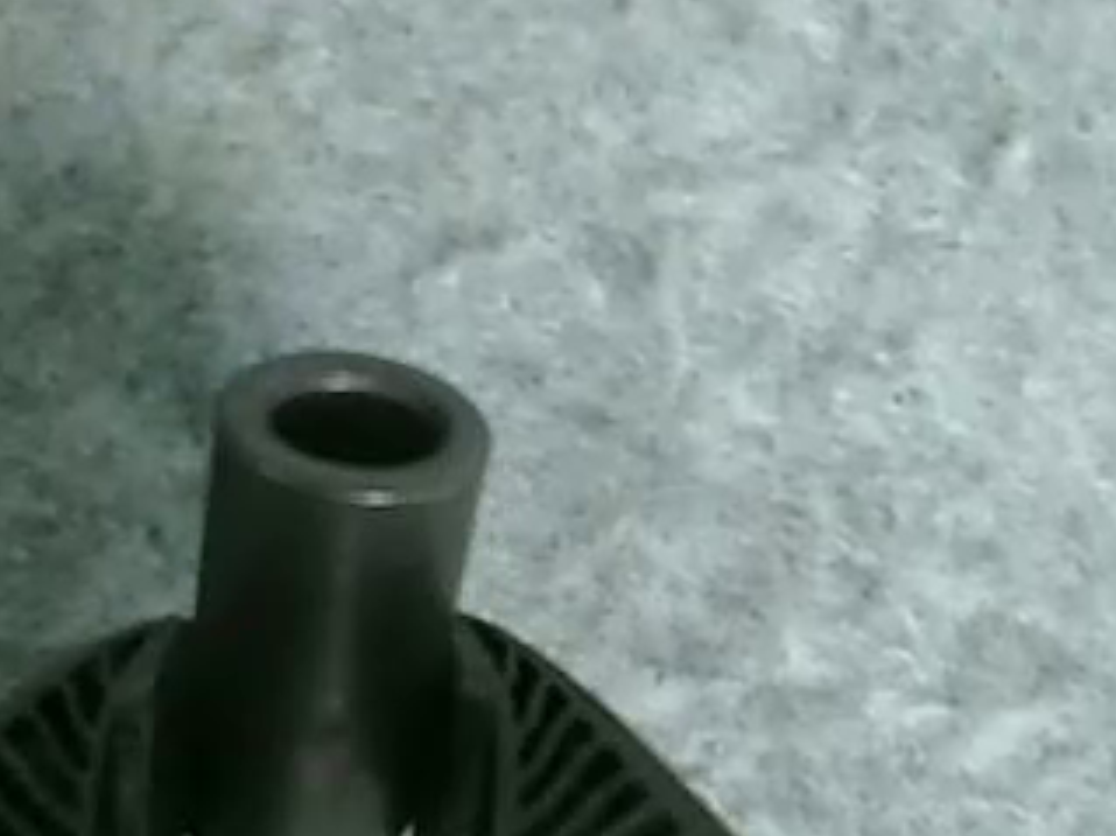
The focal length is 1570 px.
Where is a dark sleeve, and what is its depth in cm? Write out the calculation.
Location: (344, 578)
Opposite edges: (197, 604), (454, 634)
Size in the image = √((454 - 197)² + (634 - 604)²) = 259 px
Real size ≈ 1.9 cm
Depth = focal length × real size / size in the image = 1570 × 1.9 / 259 = 11.5 cm
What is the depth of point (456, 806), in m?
0.113
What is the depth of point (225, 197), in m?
0.161
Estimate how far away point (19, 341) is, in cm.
15.3
